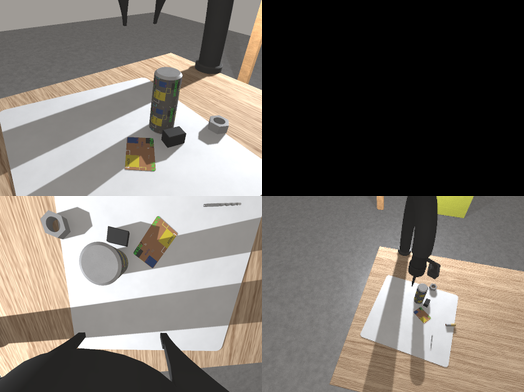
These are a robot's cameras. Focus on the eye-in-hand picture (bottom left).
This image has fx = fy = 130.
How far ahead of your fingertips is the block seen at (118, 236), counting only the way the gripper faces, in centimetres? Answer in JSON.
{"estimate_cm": 18.3}
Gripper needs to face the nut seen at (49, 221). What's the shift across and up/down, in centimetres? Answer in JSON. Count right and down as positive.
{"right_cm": -16.0, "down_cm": -12.9}
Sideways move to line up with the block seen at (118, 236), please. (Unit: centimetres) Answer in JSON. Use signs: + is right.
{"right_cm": -3.1}
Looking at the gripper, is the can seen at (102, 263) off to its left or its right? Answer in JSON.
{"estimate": "left"}
